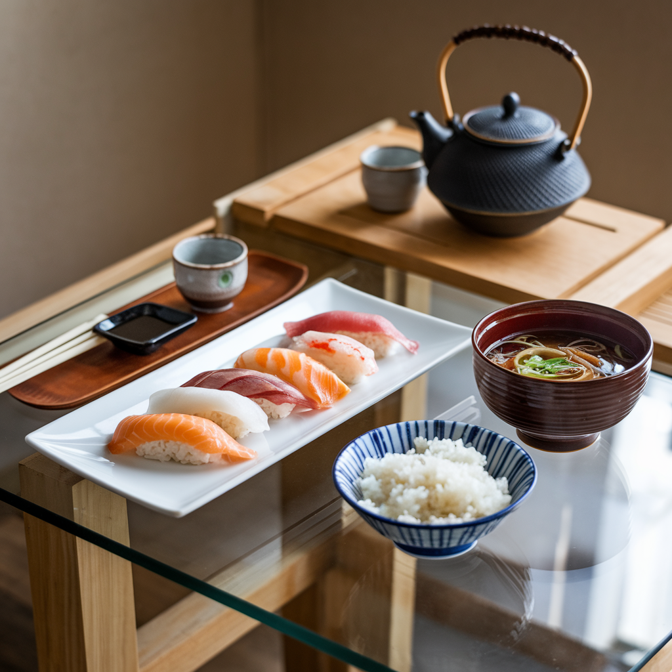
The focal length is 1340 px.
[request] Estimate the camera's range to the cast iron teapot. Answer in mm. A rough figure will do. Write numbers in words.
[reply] One thousand sixty millimetres
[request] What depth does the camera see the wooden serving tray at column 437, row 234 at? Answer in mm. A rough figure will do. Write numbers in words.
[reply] One thousand one hundred twenty-nine millimetres
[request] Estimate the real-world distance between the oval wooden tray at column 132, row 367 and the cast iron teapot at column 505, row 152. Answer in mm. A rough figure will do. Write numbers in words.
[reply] Three hundred forty-three millimetres
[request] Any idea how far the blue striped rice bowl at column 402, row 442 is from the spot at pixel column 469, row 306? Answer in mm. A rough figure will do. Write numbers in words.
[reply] Two hundred thirty-seven millimetres
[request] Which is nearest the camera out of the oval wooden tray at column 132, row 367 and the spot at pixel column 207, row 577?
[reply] The spot at pixel column 207, row 577
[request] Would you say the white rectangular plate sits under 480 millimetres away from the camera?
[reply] No
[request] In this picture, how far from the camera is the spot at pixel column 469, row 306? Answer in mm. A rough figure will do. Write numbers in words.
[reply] One thousand twenty-nine millimetres
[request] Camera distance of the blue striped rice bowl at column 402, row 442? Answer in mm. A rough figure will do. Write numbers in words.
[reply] Eight hundred seventeen millimetres
